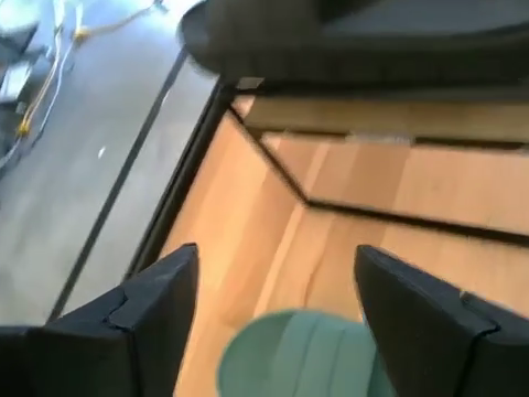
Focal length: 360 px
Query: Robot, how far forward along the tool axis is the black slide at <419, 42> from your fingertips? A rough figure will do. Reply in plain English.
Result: The black slide at <419, 42> is 8 cm ahead.
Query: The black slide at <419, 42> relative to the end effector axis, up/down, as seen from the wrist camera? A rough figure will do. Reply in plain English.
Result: Approximately 7 cm up.
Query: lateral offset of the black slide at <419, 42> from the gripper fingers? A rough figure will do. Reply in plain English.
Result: Just about 7 cm to the right.
